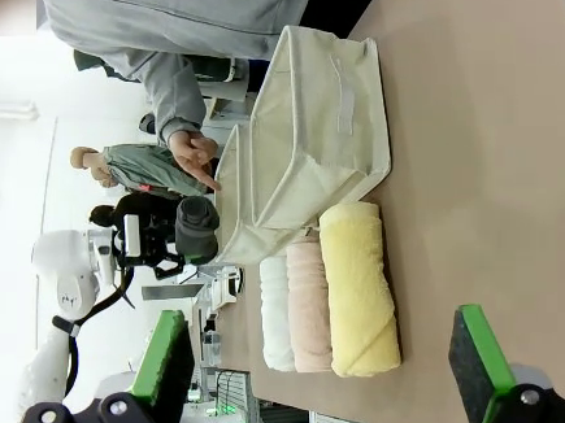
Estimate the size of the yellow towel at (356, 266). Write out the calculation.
True size ≈ 21.4 cm
Endpoints: (351, 202), (367, 376)
Size in the image = √((367 - 351)² + (376 - 202)²) = 175 px
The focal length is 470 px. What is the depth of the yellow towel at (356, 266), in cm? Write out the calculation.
Depth = focal length × true size / size in the image = 470 × 21.4 / 175 = 57.5 cm
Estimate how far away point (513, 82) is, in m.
0.395
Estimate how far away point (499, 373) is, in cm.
9.8
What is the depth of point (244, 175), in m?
0.833
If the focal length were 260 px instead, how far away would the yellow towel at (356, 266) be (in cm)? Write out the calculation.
Depth = focal length × true size / size in the image = 260 × 21.4 / 175 = 31.8 cm
